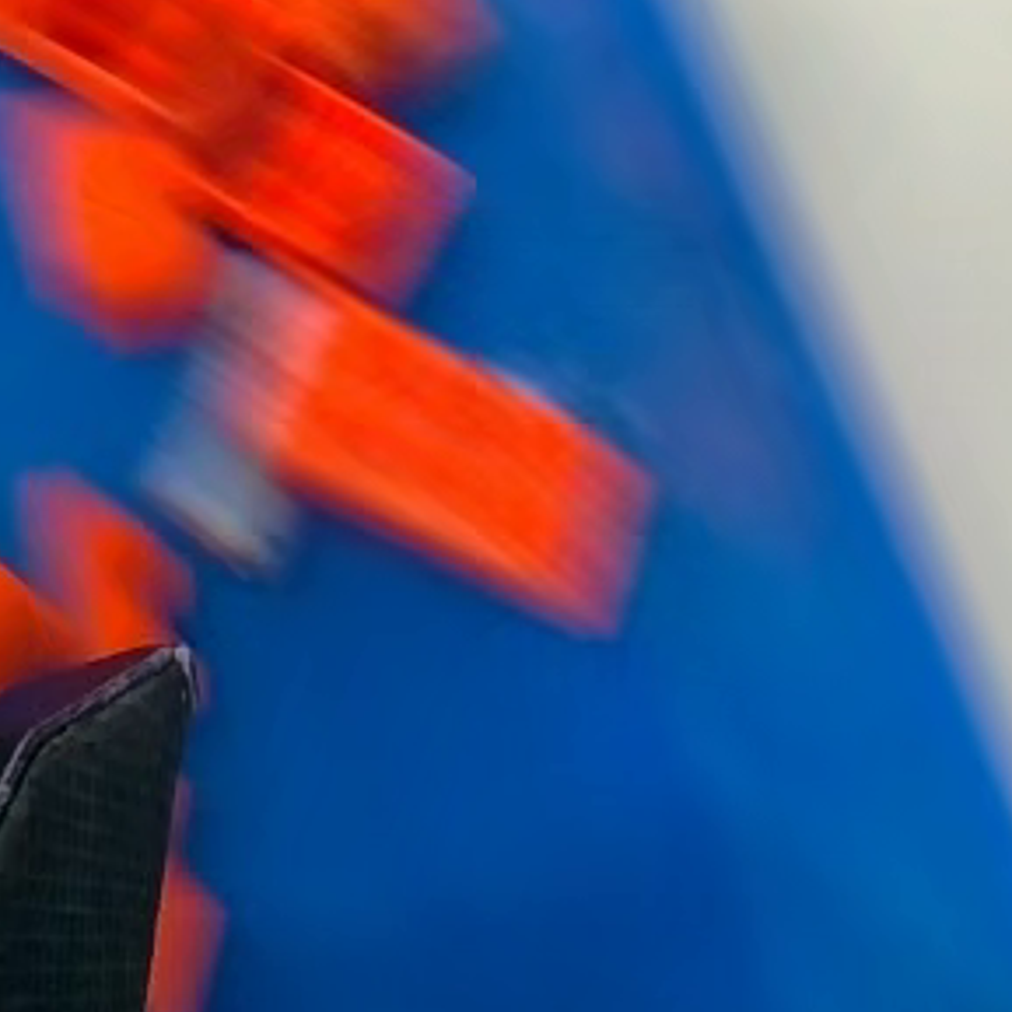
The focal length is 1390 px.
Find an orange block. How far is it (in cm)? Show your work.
Location: (372, 418)
Edges: (406, 541), (489, 375)
Apparent span = √((489 − 406)² + (541 − 375)²) = 186 px
Real span ≈ 3.0 cm
Distance = focal length × real span ÷ apparent span = 1390 × 3.0 ÷ 186 = 22.4 cm
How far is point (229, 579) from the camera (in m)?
0.212
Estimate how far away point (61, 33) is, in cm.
22.2
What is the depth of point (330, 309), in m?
0.220
